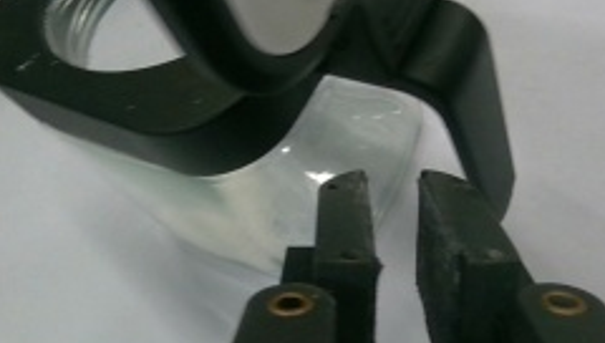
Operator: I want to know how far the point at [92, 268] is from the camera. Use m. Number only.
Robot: 0.187
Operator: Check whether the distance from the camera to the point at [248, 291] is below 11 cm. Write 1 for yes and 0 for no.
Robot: 0
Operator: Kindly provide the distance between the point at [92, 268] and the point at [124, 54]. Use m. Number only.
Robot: 0.098
